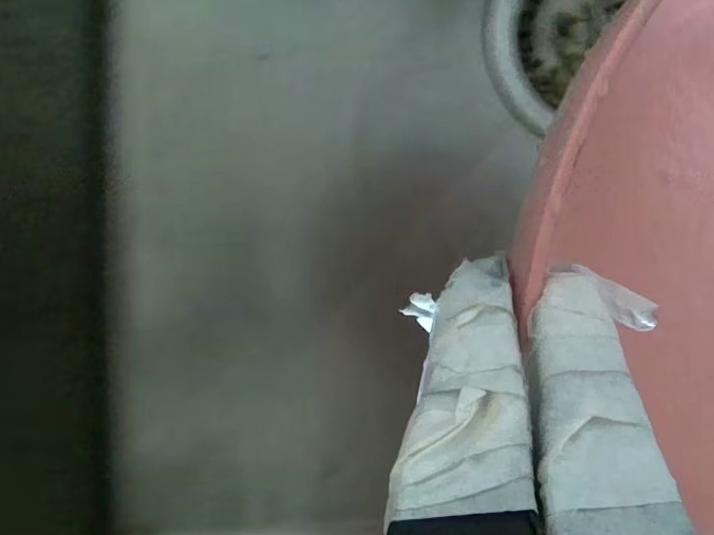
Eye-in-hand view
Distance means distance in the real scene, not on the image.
line length the spot at <304, 155> to the spot at <287, 509>: 16 centimetres
line length the spot at <82, 145> to the spot at <448, 36>: 16 centimetres
line length the spot at <229, 524> to the spot at <108, 8>: 22 centimetres
